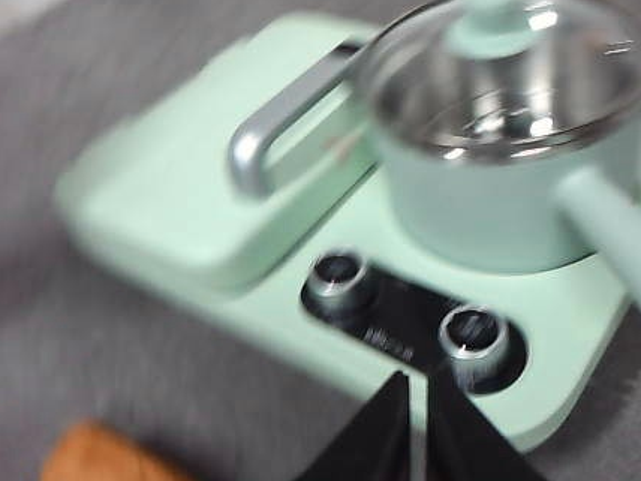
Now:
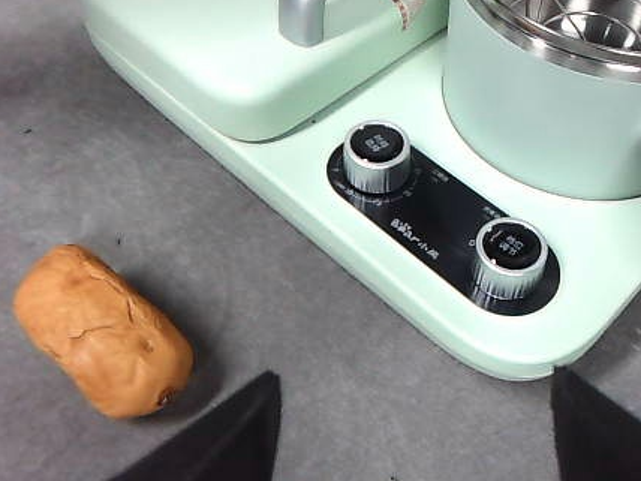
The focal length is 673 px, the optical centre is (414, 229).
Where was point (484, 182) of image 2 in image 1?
[441, 278]
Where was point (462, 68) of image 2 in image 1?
[398, 184]
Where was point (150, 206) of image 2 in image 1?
[156, 373]
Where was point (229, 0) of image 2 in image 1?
[190, 177]
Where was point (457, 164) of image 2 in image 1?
[414, 268]
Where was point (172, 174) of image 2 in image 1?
[172, 340]
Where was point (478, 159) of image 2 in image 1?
[435, 259]
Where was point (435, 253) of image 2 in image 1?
[409, 354]
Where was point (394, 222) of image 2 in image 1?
[367, 335]
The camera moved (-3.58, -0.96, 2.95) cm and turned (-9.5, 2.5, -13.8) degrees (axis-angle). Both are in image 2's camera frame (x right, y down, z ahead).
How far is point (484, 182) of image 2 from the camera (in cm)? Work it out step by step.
Same point in image 1: (441, 278)
Lens distortion: small
Corrected for the turn = (441, 278) rotated by (9.5, -2.5, 13.8) degrees = (413, 169)
Disparity in x = 413 - 484 = -71 px
Pixels from centre = 413 - 414 = -1 px
Depth = (focal length * move right - pixels from centre * move ahead) / disparity = (673 * (-3.58) - (-1) * 2.95) / (-71) = (-2409.34 - (-2.95)) / (-71) = -2406.39 / (-71) = 33.9 cm
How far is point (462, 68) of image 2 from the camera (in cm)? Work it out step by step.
Same point in image 1: (398, 184)
Lens distortion: small
Corrected for the turn = (398, 184) rotated by (9.5, -2.5, 13.8) degrees = (393, 64)
Disparity in x = 393 - 462 = -69 px
Pixels from centre = 393 - 414 = -21 px
Depth = (focal length * move right - pixels from centre * move ahead) / disparity = (673 * (-3.58) - (-21) * 2.95) / (-69) = (-2409.34 - (-61.95)) / (-69) = -2347.39 / (-69) = 34.0 cm
